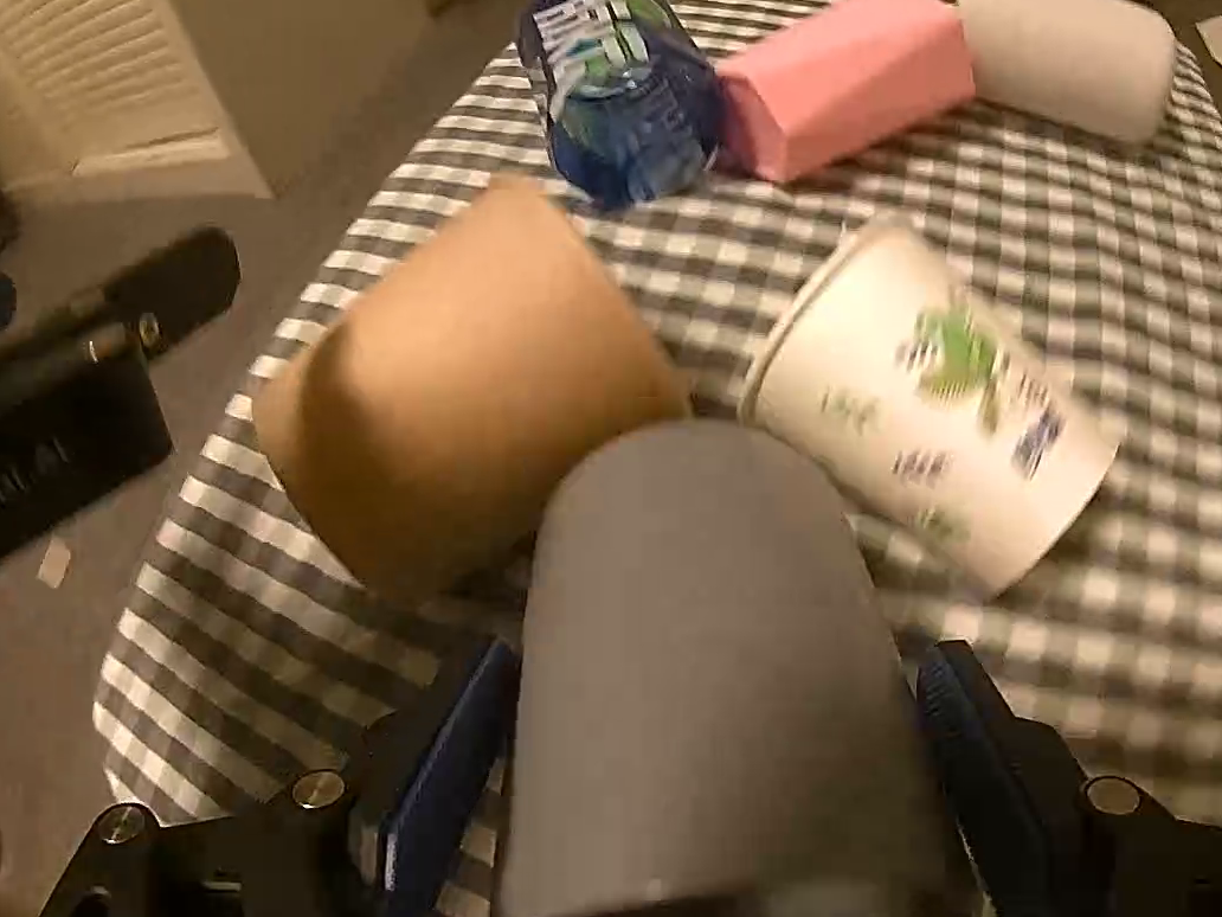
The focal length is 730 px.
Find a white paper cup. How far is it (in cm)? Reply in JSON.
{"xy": [898, 378], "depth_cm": 16.0}
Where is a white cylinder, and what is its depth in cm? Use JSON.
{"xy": [1062, 51], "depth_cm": 25.1}
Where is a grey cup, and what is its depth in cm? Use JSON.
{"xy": [727, 827], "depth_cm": 7.3}
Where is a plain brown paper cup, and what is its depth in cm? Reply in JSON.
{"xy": [424, 431], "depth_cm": 15.0}
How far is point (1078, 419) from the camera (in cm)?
15.7
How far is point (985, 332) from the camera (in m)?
0.161
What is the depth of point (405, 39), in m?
1.303
